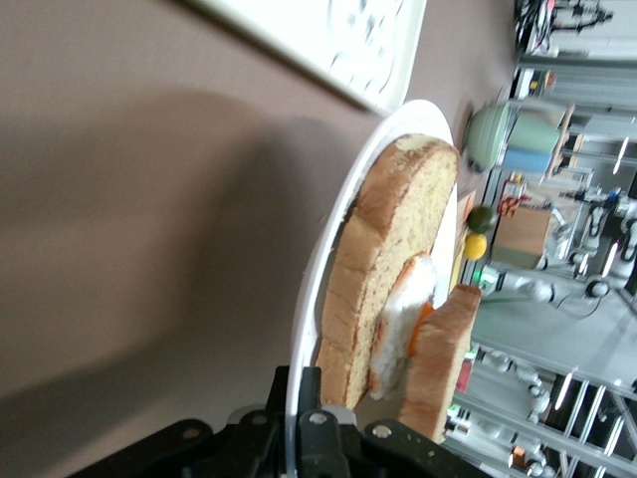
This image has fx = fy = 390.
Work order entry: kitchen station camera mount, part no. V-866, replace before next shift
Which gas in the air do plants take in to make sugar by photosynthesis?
Carbon dioxide

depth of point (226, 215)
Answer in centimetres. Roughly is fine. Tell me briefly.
I'd estimate 18 centimeters.

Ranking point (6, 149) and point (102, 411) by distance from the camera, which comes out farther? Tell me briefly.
My answer is point (102, 411).

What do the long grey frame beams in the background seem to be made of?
Metal

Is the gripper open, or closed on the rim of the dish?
Closed

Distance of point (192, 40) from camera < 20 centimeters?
yes

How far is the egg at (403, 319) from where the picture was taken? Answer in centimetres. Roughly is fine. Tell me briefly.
19 centimeters, roughly.

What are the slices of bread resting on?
The slices of bread are on a white plate.

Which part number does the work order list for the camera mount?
The part number listed is V-866.

